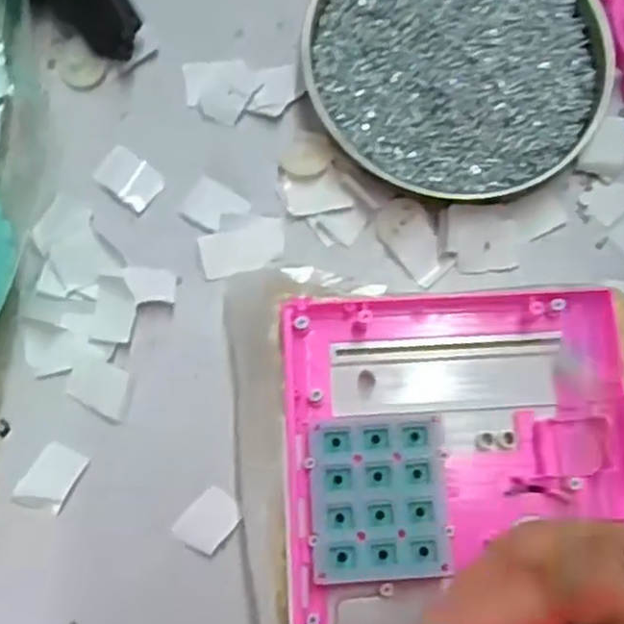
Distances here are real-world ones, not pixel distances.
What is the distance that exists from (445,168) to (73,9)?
17.8cm

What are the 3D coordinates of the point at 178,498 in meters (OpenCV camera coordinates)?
(-0.056, 0.078, 0.312)

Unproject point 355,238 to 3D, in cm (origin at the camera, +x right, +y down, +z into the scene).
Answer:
(2.0, -3.3, 33.7)

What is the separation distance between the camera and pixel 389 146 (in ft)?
1.091

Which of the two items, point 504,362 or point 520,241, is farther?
point 520,241

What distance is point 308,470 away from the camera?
0.916 ft

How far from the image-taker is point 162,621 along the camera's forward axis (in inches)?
11.88

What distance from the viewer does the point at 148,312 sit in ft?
1.078

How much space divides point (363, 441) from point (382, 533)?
0.113ft

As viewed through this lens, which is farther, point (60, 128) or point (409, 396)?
point (60, 128)

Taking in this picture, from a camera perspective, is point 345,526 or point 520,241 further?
point 520,241

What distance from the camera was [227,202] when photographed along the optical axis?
1.121ft

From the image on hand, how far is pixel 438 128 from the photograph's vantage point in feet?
1.094

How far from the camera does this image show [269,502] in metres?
0.275

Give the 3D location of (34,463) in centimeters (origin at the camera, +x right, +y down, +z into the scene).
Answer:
(-11.5, 6.4, 31.6)

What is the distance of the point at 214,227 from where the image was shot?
13.27 inches

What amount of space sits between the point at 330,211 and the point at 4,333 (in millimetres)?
151

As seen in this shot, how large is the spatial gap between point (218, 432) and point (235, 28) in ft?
0.624

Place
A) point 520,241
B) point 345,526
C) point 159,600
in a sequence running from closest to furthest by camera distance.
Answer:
1. point 345,526
2. point 159,600
3. point 520,241

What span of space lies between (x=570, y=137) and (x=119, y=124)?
0.205 metres

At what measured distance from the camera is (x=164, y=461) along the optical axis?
0.317 metres

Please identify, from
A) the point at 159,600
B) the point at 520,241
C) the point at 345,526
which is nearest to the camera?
the point at 345,526

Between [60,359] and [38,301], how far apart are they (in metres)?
0.028
